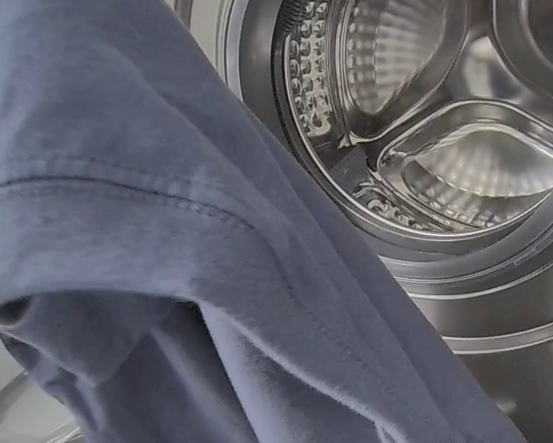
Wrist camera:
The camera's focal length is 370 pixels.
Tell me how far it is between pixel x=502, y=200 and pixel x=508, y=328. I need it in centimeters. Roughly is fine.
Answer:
31 cm
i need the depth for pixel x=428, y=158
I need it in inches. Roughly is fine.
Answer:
23 in
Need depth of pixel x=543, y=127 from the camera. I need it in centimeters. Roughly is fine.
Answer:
43 cm
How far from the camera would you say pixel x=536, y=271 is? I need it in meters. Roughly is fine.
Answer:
0.23 m
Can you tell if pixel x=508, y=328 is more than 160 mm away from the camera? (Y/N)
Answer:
Y
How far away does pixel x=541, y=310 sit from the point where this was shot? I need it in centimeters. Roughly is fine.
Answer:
23 cm
